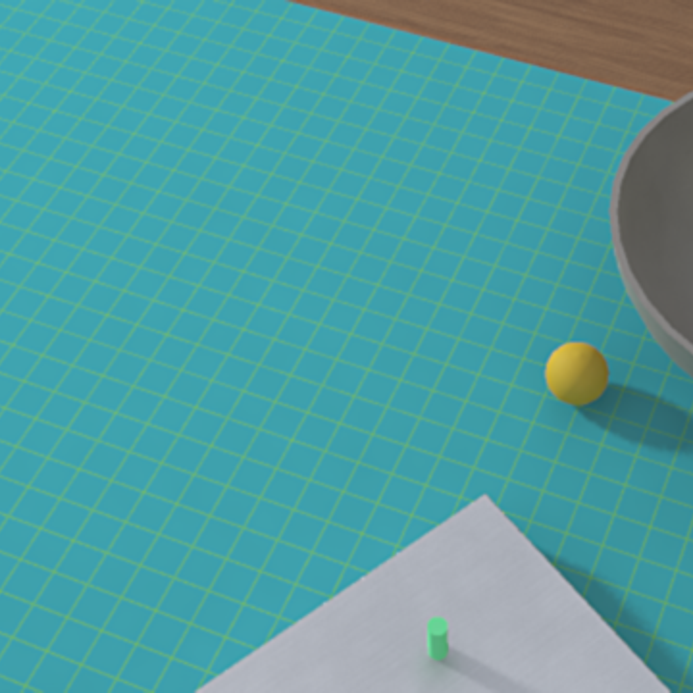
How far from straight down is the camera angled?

38°.

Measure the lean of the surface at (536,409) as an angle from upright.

90°.

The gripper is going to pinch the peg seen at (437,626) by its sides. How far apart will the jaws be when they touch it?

0.7 cm.

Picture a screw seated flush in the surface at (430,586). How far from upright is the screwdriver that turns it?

0°.

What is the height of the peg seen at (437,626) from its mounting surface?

1.9 cm.

